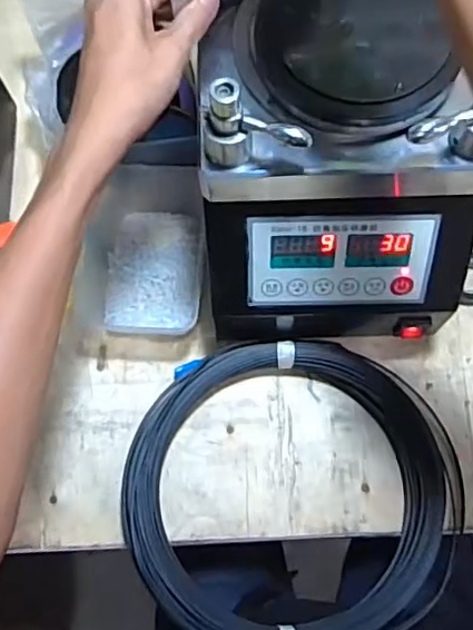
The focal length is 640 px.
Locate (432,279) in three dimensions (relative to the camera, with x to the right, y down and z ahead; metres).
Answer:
(0.167, -0.030, 0.540)

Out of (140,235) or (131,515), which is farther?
(140,235)

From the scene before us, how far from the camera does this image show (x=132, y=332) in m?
0.659

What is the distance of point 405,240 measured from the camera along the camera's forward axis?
518mm

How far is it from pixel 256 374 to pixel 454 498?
225 millimetres

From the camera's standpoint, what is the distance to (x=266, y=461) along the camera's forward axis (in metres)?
0.626

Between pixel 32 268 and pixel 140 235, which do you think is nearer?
pixel 32 268

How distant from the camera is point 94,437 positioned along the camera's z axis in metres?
0.636

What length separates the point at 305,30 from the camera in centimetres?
52.1

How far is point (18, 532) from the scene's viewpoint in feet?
1.995

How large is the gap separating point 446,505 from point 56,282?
412 millimetres

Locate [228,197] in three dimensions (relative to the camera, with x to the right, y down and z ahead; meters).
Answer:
(-0.006, -0.089, 0.489)

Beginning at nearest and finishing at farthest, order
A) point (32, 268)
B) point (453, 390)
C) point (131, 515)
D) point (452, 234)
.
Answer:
point (32, 268)
point (452, 234)
point (131, 515)
point (453, 390)

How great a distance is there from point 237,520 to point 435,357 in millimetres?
259

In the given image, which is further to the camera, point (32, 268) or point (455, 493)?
point (455, 493)

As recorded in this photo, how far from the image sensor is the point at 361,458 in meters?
0.623

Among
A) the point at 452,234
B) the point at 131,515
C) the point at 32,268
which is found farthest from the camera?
the point at 131,515

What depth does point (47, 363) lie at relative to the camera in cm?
38.8

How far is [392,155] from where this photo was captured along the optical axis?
46.2 centimetres

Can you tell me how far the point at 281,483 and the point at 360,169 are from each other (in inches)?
12.39

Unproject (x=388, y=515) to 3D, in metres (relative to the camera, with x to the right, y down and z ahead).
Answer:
(0.149, 0.196, 0.610)

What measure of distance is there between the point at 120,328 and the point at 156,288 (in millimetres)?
56

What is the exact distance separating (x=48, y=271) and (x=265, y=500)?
1.117 feet
